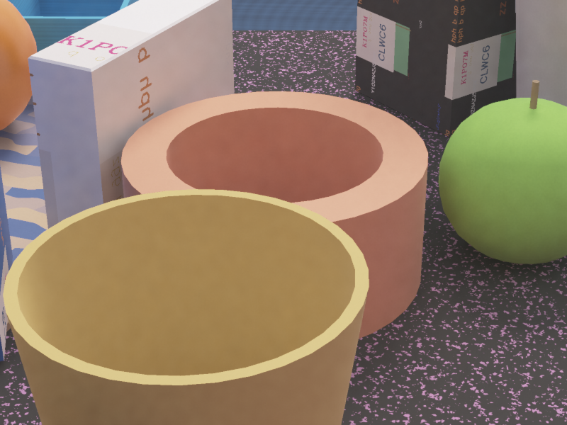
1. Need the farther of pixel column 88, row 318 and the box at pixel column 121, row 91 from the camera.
box at pixel column 121, row 91
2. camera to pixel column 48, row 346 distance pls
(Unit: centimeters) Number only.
23.7
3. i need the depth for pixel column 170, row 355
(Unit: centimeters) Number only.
30.8
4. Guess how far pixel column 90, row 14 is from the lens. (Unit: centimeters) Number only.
64.1
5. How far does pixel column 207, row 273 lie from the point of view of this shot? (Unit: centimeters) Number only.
30.1
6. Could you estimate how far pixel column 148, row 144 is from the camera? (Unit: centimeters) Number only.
41.4
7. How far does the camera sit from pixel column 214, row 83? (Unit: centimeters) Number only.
47.3
